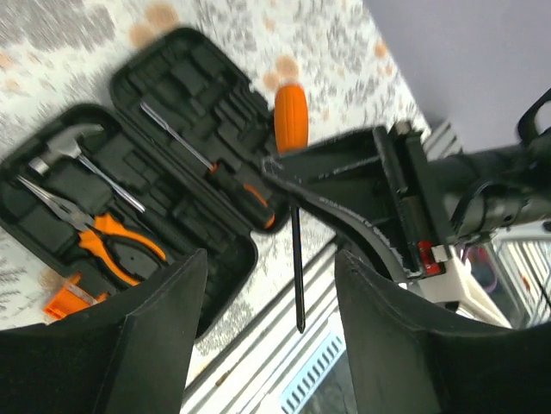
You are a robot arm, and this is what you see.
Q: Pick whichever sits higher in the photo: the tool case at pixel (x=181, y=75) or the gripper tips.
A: The tool case at pixel (x=181, y=75)
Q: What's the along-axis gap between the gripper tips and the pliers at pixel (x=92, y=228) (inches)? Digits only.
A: 4.5
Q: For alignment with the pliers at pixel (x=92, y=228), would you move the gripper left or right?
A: left
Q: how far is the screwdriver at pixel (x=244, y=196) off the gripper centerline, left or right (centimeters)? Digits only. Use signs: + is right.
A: -3.5
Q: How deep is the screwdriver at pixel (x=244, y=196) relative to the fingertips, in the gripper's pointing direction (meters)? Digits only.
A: 0.187
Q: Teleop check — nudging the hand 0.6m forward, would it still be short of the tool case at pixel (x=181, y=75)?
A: No
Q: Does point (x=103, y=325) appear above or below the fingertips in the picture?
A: Below
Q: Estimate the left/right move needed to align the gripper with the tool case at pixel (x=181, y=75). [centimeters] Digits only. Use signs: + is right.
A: -10.7
